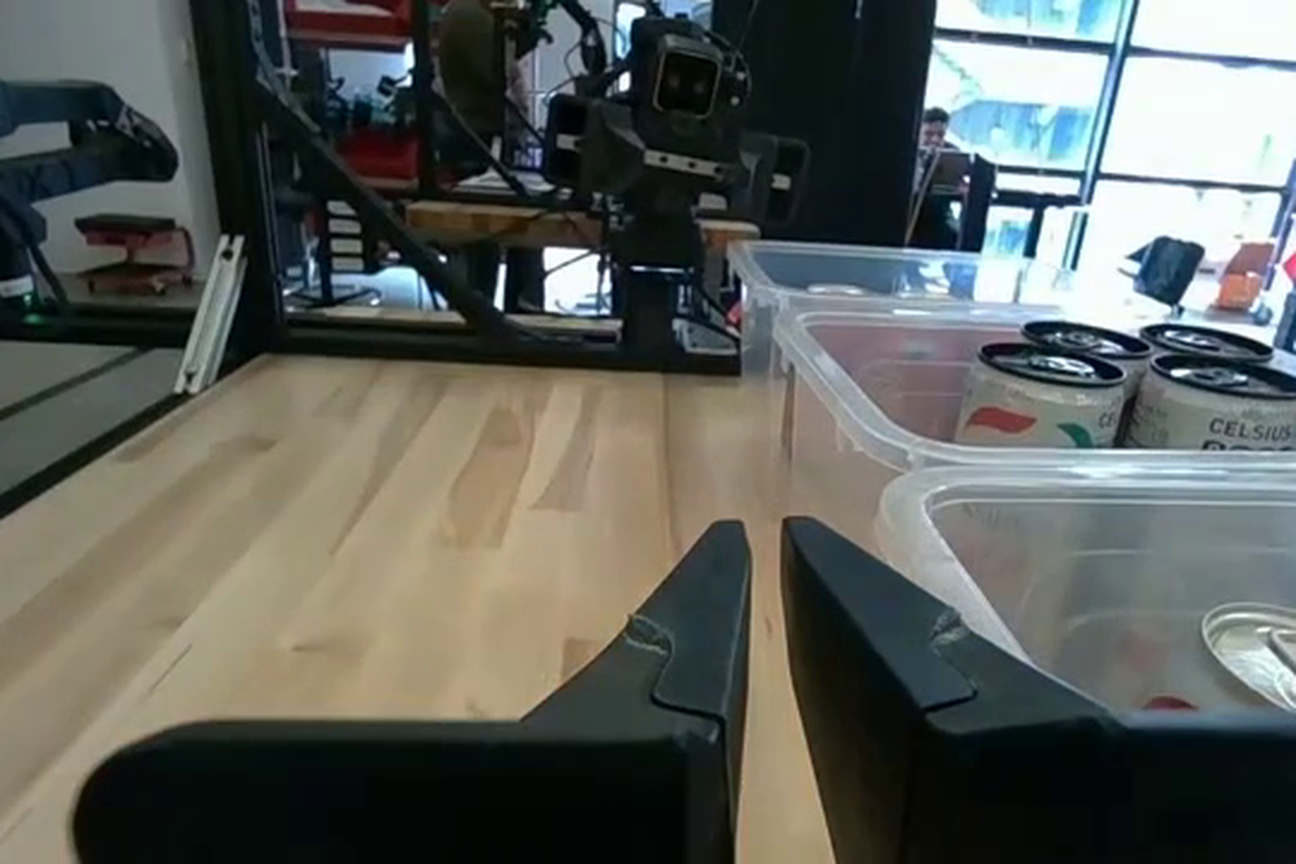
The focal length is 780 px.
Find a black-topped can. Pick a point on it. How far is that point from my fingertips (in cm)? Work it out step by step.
Where the fingertips would meet: at (779, 562), depth ≈ 10.9 cm
Black-topped can: at (1042, 392), depth ≈ 29.1 cm
Forward = object depth - fingertip depth = 29.1 - 10.9 = 18.2 cm
Right of the fingertips ≈ 11.6 cm
Down from the fingertips ≈ -3.2 cm
Distance = sqrt(forward^2 + right^2 + down^2) = sqrt(18.2^2 + 11.6^2 + (-3.2)^2) = 21.8 cm
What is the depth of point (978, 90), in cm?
428.6
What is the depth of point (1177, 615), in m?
0.241
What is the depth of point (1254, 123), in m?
4.211
